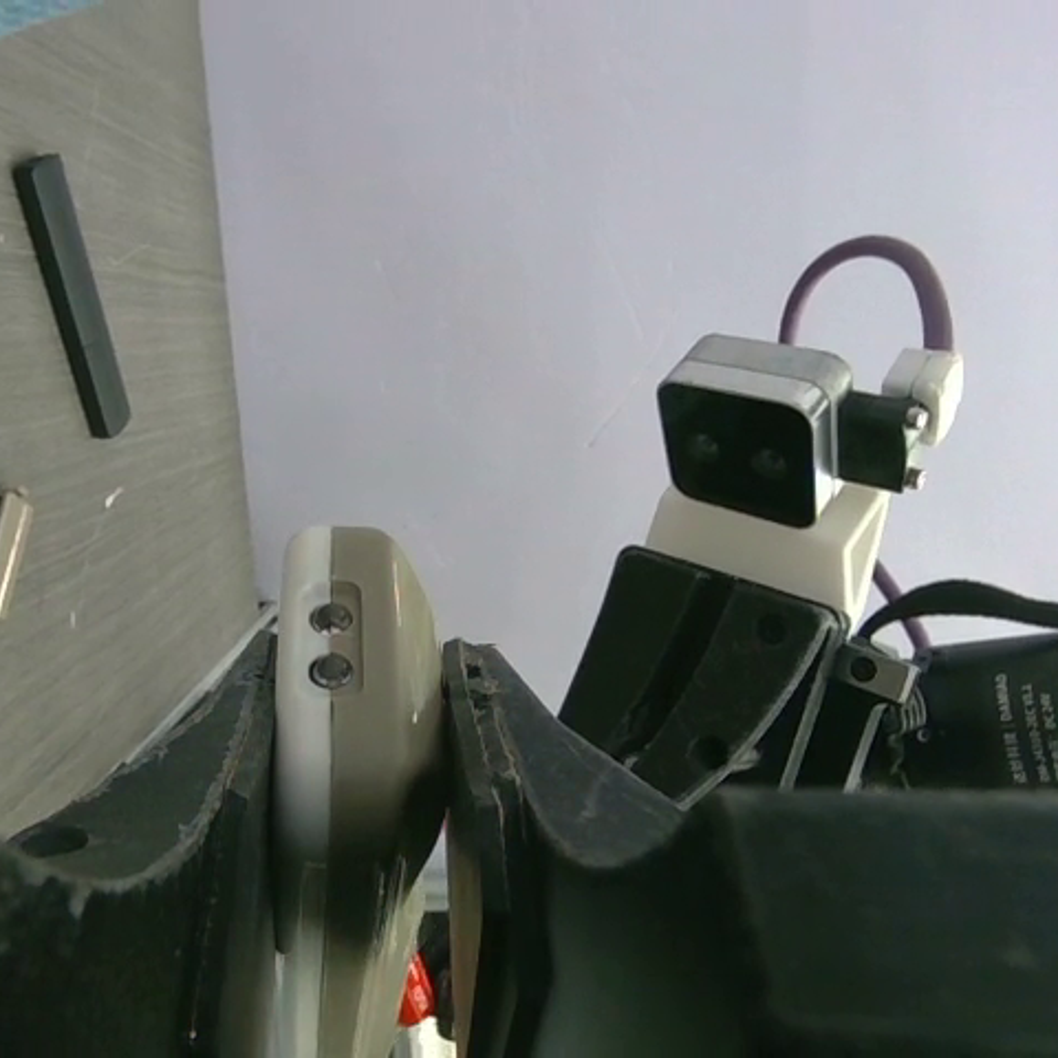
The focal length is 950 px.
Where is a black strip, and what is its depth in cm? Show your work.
Location: (45, 197)
Edges: (34, 160), (112, 435)
Span in pixels = sqrt((112 - 34)^2 + (435 - 160)^2) = 286 px
Real span: about 14.9 cm
Distance = focal length * real span / span in pixels = 950 * 14.9 / 286 = 49.5 cm
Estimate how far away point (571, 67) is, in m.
0.79
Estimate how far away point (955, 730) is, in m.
0.27
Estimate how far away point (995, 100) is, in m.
0.77
